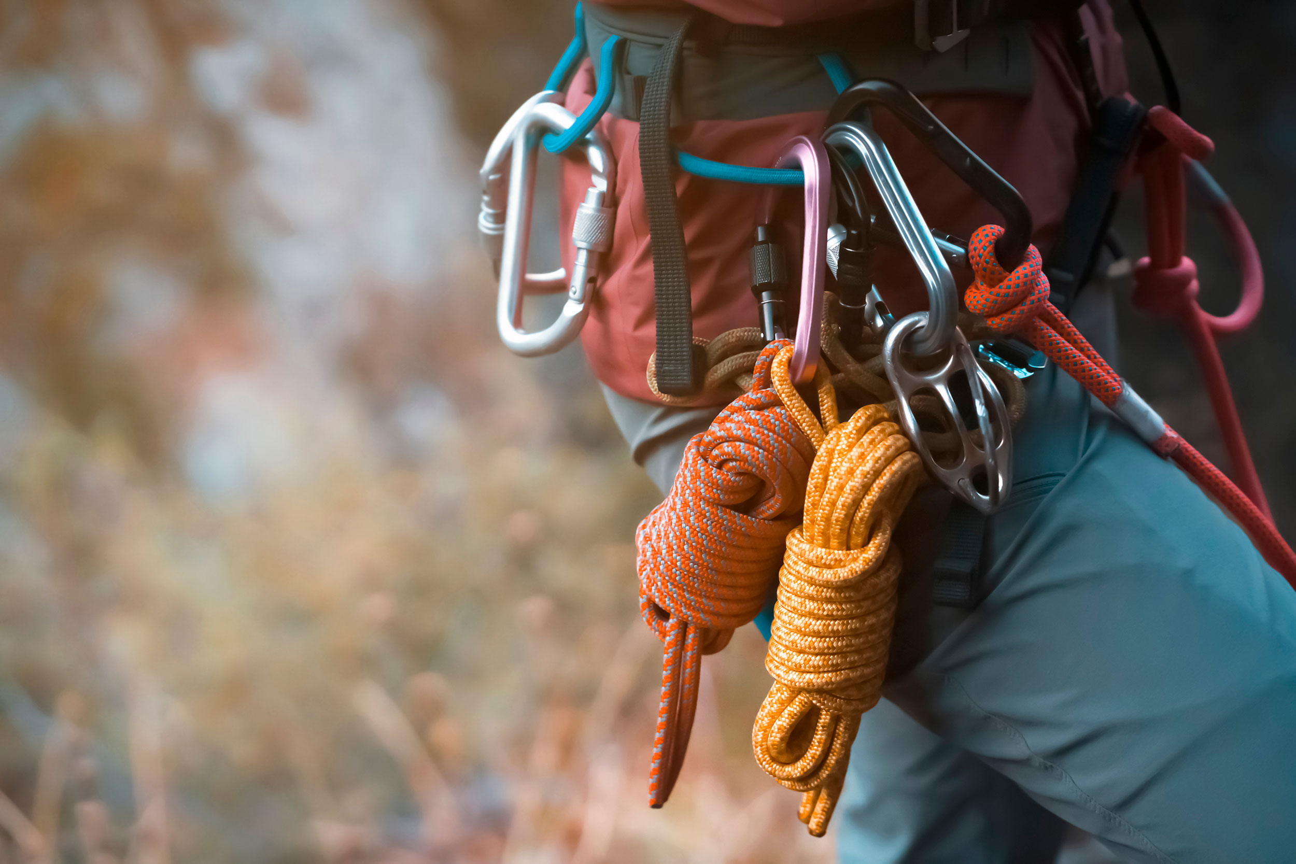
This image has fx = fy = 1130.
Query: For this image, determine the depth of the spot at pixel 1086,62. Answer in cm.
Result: 54.9 cm
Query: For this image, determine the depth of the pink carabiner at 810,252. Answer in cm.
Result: 48.0 cm
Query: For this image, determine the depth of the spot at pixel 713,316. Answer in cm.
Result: 52.5 cm
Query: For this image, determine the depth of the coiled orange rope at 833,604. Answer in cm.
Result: 47.3 cm
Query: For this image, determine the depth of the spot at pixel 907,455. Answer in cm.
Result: 47.0 cm
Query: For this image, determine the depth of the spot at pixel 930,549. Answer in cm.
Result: 50.7 cm
